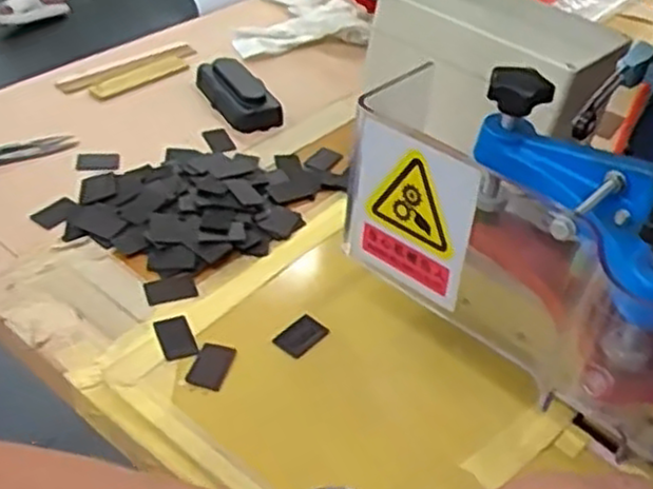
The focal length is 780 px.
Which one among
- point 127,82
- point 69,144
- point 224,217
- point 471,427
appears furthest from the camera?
point 127,82

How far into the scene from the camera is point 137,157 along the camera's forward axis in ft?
2.188

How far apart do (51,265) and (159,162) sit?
0.146 meters

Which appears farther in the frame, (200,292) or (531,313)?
(200,292)

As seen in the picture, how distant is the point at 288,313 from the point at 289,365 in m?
0.043

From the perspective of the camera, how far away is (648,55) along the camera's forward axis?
1.525 feet

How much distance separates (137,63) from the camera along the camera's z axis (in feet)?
2.563

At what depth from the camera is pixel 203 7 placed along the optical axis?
95.0 centimetres

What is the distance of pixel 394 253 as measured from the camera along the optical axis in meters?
0.478

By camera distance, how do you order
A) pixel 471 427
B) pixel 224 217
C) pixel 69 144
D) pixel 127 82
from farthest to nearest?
pixel 127 82
pixel 69 144
pixel 224 217
pixel 471 427

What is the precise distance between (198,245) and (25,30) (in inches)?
80.17

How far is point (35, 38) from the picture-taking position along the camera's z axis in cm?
238.9

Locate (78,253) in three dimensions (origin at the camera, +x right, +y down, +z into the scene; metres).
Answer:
(-0.179, 0.007, 0.569)

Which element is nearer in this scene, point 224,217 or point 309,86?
point 224,217

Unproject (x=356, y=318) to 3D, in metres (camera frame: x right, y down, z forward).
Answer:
(0.020, 0.051, 0.541)

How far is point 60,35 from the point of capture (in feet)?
7.848

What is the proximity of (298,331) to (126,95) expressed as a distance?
0.344 metres

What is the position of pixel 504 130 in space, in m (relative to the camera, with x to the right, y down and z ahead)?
(0.104, -0.067, 0.457)

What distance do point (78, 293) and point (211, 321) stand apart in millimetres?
97

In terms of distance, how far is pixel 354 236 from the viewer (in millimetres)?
497

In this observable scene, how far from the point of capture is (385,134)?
444mm

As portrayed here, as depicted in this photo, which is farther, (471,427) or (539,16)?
(539,16)

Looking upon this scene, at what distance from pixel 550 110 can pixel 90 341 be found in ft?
1.107
